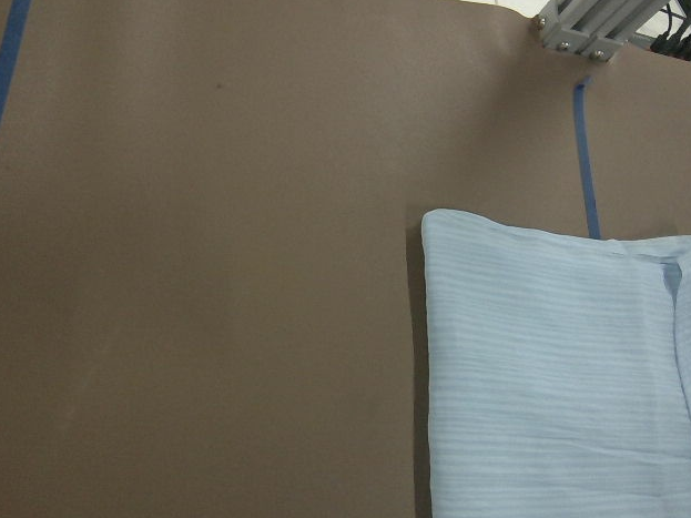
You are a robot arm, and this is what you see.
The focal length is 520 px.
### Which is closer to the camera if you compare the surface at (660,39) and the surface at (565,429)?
surface at (565,429)

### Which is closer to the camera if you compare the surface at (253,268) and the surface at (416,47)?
surface at (253,268)

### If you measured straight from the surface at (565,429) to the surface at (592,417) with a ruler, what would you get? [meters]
0.023

